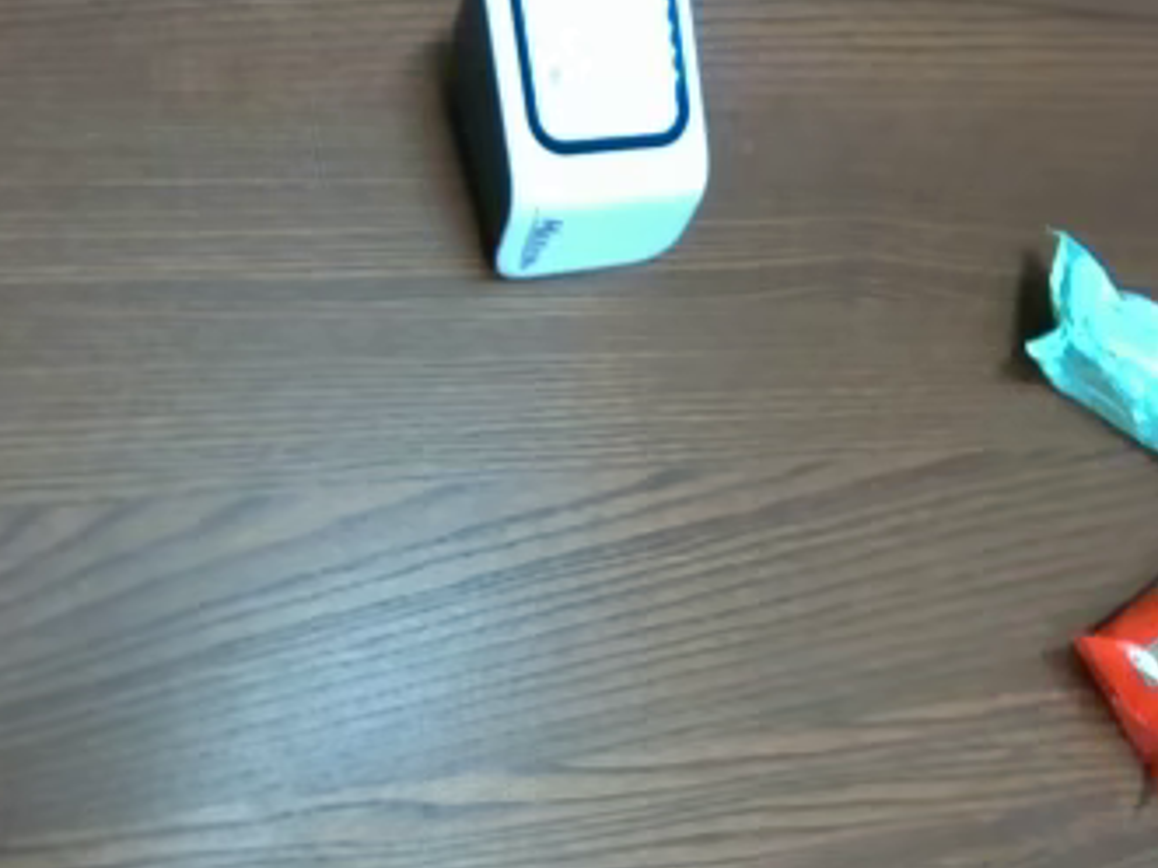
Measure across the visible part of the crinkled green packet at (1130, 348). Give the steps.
Real span ≈ 6.3 cm
Opposite edges: (1094, 412), (1156, 306)
Span in pixels = √((1156 - 1094)² + (412 - 306)²) = 123 px
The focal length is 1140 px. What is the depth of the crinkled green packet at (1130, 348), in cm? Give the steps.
Distance = focal length · real span / span in pixels = 1140 · 6.3 / 123 = 58.4 cm
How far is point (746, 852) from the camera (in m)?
0.481
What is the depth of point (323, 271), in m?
0.477
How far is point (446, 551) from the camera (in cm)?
46.8
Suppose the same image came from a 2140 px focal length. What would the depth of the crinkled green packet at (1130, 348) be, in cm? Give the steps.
Distance = focal length · real span / span in pixels = 2140 · 6.3 / 123 = 109.6 cm
